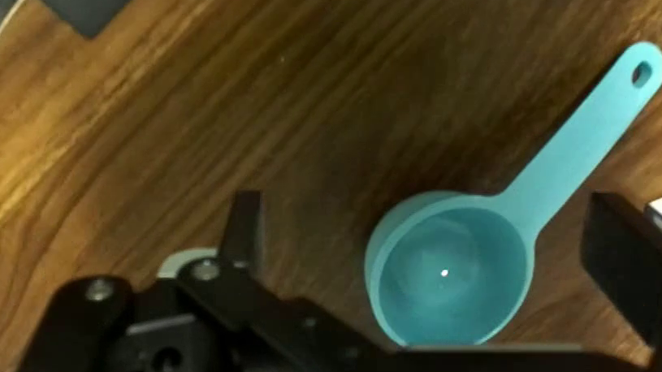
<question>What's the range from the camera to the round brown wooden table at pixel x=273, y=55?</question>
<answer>~21.0 cm</answer>
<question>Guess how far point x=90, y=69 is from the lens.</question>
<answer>~20.2 cm</answer>
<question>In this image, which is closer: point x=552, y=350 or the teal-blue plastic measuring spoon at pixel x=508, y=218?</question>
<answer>Point x=552, y=350</answer>
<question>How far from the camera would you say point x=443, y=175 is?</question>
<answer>~24.0 cm</answer>
